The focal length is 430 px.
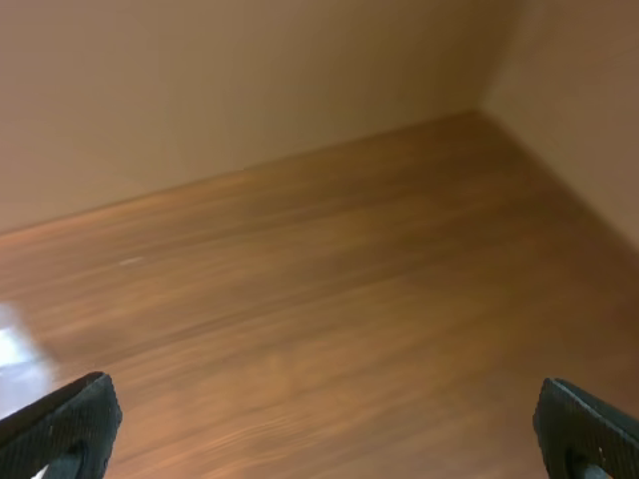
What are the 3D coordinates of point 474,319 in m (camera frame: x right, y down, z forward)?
(0.177, 0.092, 0.490)

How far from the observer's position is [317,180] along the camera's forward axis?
0.63m

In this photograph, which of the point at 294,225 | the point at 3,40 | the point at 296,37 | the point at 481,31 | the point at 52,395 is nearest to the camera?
the point at 52,395

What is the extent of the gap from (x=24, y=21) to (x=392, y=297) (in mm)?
458

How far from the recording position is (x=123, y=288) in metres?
0.51

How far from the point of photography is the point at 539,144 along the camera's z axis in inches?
26.43

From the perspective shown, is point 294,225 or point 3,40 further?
point 294,225

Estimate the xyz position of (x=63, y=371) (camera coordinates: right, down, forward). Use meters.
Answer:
(-0.261, 0.135, 0.440)

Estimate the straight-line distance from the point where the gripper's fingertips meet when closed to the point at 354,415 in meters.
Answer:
0.35

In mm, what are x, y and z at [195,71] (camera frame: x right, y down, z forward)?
(-142, -193, 494)

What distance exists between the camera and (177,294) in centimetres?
50.2

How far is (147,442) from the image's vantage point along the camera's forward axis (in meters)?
0.40

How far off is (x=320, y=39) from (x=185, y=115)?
0.621ft

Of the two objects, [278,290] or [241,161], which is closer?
[278,290]

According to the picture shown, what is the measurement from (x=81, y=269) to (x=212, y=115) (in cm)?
24.6

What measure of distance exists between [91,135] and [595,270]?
63.5cm

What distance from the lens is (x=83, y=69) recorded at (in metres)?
0.44

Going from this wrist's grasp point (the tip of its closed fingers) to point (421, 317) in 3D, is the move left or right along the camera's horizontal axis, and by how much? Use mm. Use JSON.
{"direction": "right", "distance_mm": 115}

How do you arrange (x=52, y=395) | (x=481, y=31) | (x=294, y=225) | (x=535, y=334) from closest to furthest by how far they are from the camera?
(x=52, y=395) < (x=535, y=334) < (x=294, y=225) < (x=481, y=31)

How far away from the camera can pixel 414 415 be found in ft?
1.38

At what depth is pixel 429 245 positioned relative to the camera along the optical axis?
0.56 m

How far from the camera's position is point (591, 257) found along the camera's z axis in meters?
0.55

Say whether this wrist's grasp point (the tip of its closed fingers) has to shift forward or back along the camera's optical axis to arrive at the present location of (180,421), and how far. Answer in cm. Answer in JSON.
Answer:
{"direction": "forward", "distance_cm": 31.8}

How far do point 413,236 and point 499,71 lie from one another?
0.34 m

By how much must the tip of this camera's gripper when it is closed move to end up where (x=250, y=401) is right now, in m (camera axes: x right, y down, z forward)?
(-0.069, 0.125, 0.332)

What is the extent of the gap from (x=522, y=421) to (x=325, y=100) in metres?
0.46

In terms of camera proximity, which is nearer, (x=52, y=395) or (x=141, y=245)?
(x=52, y=395)
